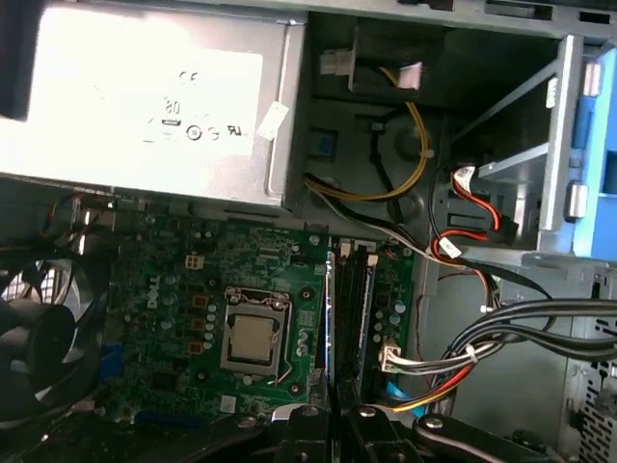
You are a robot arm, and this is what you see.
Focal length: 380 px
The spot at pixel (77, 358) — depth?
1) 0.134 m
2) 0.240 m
2) 0.240 m
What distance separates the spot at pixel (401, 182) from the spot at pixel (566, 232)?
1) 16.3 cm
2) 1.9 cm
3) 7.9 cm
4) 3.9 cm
1) 16.3 cm
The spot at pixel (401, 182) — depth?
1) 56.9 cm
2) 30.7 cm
2) 30.7 cm
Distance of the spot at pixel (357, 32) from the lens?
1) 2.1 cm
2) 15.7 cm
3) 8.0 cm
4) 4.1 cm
2) 15.7 cm
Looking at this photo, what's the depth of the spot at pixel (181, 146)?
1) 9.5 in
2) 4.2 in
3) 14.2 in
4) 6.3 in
4) 6.3 in
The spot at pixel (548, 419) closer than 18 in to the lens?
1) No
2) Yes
2) Yes
